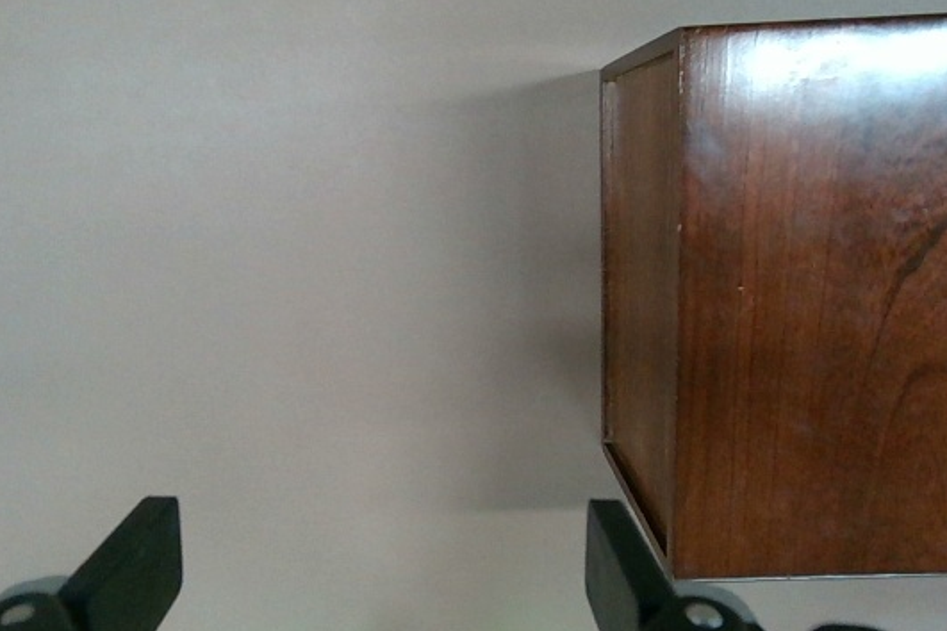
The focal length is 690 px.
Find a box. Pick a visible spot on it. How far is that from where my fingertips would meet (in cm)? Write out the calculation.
Where the fingertips would meet: at (383, 536), depth ≈ 16.4 cm
Box: at (794, 295), depth ≈ 40.6 cm
Forward = object depth - fingertip depth = 40.6 - 16.4 = 24.2 cm
Right of the fingertips ≈ 22.8 cm
Down from the fingertips ≈ -5.0 cm
Straight-line distance = √(forward² + right² + down²) = √(24.2² + 22.8² + (-5.0)²) = 33.6 cm
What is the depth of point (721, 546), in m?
0.435
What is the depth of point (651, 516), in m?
0.484
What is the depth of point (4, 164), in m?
0.623
